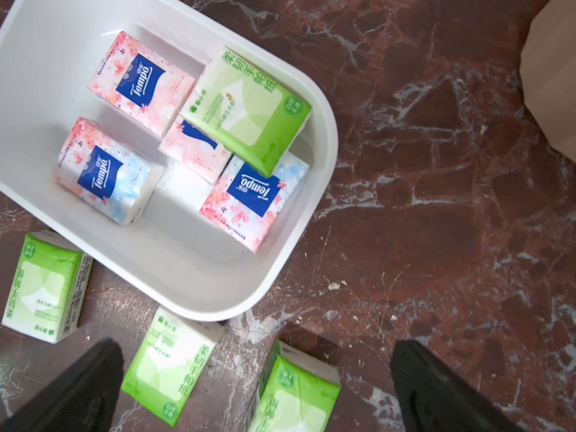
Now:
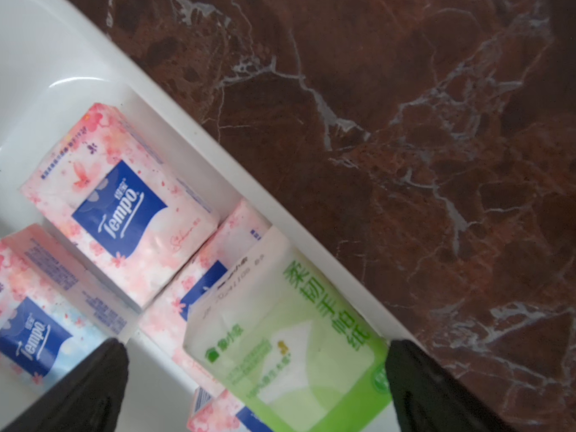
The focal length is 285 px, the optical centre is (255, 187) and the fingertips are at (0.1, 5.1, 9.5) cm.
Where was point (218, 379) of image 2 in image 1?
[198, 121]
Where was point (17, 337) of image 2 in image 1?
[92, 173]
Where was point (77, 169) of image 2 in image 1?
[116, 64]
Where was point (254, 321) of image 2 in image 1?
[211, 85]
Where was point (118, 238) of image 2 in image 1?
[142, 95]
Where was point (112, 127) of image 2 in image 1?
[131, 39]
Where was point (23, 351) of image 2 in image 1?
[96, 184]
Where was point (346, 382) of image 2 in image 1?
[270, 110]
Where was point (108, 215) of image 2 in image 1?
[134, 83]
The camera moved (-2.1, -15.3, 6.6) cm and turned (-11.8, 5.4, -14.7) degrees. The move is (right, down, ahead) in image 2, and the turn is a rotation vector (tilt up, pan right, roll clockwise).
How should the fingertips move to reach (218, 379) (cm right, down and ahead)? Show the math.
Same point in image 1: (198, 121)
Lens distortion: small
With the camera's turn undone = (198, 121) rotated by (11.8, -5.4, 14.7) degrees = (193, 36)
Disparity in y = 36 - 379 = -343 px
Pixels from centre = 36 - 187 = -151 px
Depth = (focal length * move down - pixels from centre * move ahead) / disparity = (285 * (-15.3) - (-151) * 6.6) / (-343) = (-4360.5 - (-996.6)) / (-343) = -3363.9 / (-343) = 9.8 cm
Right of the camera: about -1.3 cm
Down from the camera: about 6.1 cm
Offset = (right, down, depth) - fingertips = (-1.3, 6.1, 9.8) - (0.1, 5.1, 9.5) = (-1.4, 1.0, 0.3) cm
Between the fingers? maybe
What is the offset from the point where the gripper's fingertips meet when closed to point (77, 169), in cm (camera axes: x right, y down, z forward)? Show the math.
Same point in image 1: (116, 64)
Lens distortion: small
With the camera's turn undone = (116, 64) rotated by (11.8, -5.4, 14.7) degrees = (111, -66)
Disparity in y = -66 - 169 = -235 px
Pixels from centre = -66 - 187 = -253 px
Depth = (focal length * move down - pixels from centre * move ahead) / disparity = (285 * (-15.3) - (-253) * 6.6) / (-235) = (-4360.5 - (-1669.8)) / (-235) = -2690.7 / (-235) = 11.4 cm
Right of the camera = (x - centre x) * depth / focal length = (77 - 255) * 11.4 / 285 = -7.1 cm
Down from the camera = (y - centre y) * depth / focal length = (169 - 187) * 11.4 / 285 = -0.7 cm
Offset = (right, down, depth) - fingertips = (-7.1, -0.7, 11.4) - (0.1, 5.1, 9.5) = (-7.2, -5.8, 1.9) cm
Between the fingers? no
